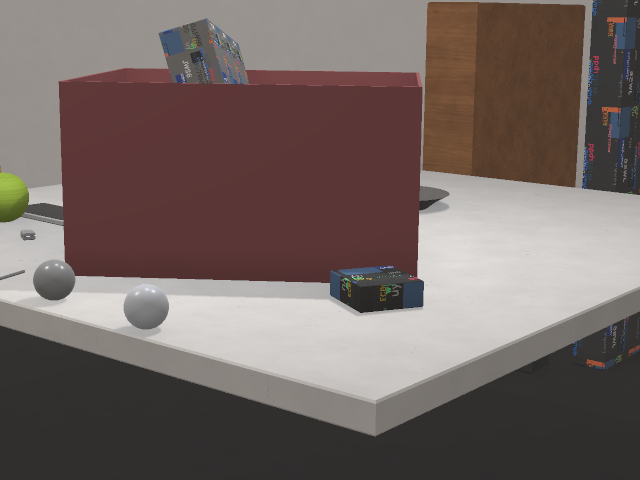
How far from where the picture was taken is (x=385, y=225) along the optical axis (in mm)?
1259

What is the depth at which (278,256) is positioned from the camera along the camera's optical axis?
127.4 cm

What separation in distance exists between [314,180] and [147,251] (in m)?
0.207

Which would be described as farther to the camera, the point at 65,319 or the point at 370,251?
the point at 370,251

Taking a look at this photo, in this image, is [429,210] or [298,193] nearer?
[298,193]

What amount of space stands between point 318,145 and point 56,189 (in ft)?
2.617

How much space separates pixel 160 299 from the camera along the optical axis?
1.068m

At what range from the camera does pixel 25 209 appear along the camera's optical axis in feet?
5.284

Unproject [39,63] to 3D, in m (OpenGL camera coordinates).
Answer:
(-1.050, 0.661, -4.255)

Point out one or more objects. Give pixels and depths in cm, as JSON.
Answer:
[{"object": "ball", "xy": [54, 280], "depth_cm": 116.3}]

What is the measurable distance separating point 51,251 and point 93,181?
190 mm

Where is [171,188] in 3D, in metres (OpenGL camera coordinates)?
(-0.166, 0.057, -1.268)

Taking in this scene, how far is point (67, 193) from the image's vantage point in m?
1.277

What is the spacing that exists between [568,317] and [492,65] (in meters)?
1.613

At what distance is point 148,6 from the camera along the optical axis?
422.7 centimetres

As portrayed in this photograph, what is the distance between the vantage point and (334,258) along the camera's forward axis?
50.00 inches

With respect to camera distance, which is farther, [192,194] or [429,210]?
[429,210]

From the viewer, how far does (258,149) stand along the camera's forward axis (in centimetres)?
125.2
